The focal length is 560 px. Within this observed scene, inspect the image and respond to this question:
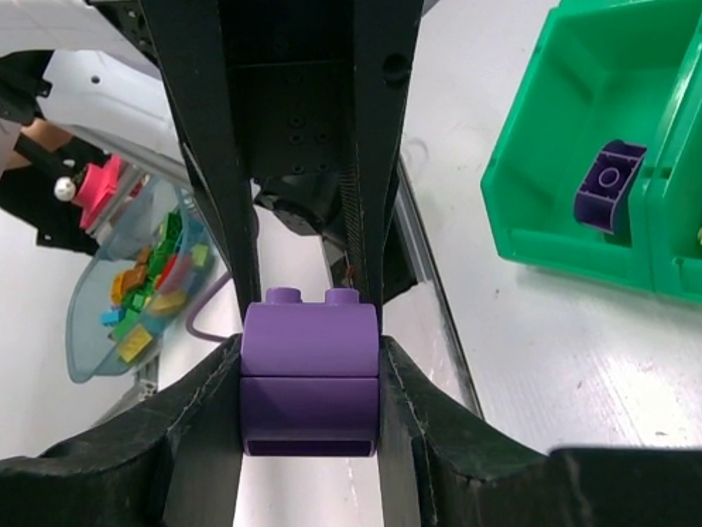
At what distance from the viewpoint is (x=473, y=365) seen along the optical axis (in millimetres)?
447

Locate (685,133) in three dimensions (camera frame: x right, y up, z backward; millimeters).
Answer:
(181, 70, -305)

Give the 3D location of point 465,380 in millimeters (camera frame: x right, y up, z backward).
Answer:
(91, -94, -445)

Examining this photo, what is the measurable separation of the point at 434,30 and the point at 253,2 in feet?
1.843

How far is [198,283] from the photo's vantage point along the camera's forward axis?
33.13 inches

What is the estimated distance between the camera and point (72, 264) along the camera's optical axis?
147.2cm

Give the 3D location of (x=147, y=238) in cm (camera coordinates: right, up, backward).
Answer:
(-38.8, 4.8, -104.4)

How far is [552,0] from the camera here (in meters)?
0.541

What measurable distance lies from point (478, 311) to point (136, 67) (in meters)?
0.355

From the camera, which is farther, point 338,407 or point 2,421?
point 2,421

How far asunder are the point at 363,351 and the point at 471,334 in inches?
13.69

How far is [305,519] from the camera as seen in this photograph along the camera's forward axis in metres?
0.525

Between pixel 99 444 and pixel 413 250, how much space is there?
478mm

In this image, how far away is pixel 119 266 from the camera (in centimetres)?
102.1

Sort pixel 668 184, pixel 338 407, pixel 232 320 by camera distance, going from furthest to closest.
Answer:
1. pixel 232 320
2. pixel 668 184
3. pixel 338 407

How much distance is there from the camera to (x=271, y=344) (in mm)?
129

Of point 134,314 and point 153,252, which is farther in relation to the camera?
point 153,252

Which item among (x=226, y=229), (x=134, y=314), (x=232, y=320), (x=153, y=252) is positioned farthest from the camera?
(x=153, y=252)

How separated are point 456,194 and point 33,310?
139.1 centimetres

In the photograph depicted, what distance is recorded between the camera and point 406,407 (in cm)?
9.2

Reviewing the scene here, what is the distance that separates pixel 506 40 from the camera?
0.567m

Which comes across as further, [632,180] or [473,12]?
[473,12]

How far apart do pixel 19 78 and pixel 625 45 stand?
453 millimetres
